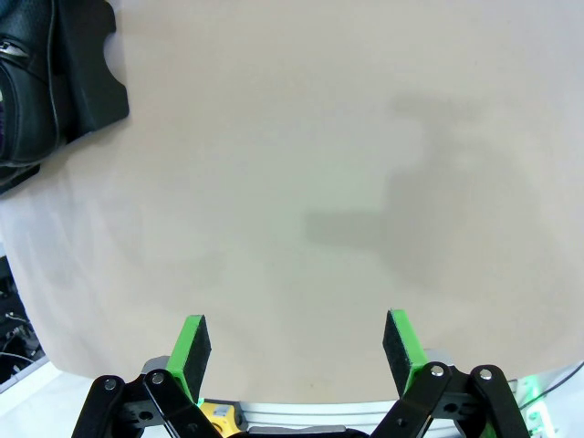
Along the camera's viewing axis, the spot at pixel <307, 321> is 34cm out.
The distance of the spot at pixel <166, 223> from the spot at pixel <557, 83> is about 43cm.
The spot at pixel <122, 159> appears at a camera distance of 36cm.
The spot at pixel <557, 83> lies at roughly 22cm from the camera.
